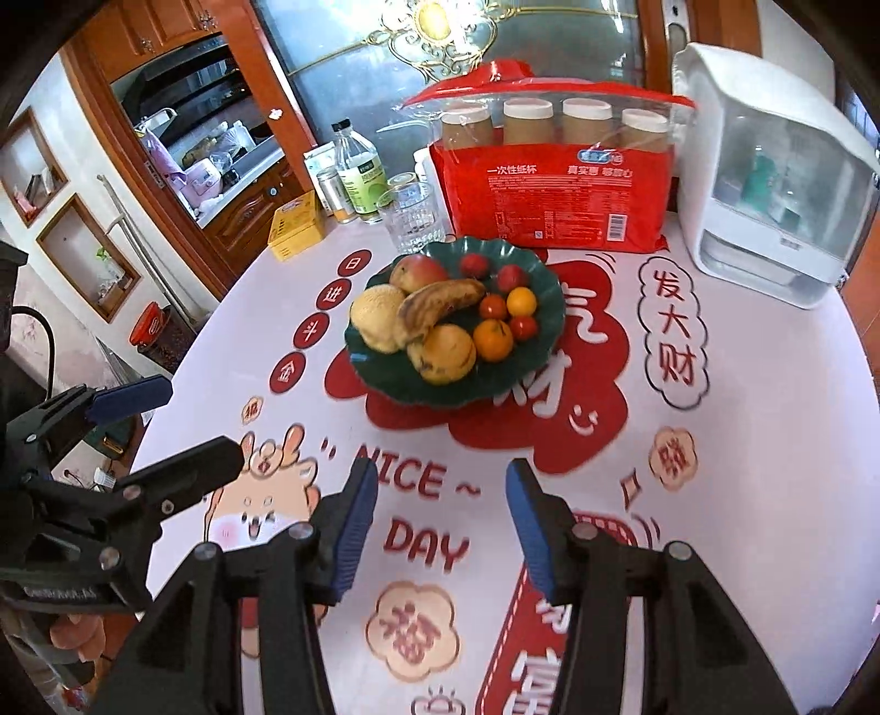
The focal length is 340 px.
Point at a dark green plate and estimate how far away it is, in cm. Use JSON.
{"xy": [392, 375], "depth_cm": 33.2}
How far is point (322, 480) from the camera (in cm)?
30.5
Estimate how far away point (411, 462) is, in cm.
29.5
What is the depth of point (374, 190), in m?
0.486
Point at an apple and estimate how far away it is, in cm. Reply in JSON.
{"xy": [417, 271], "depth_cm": 33.8}
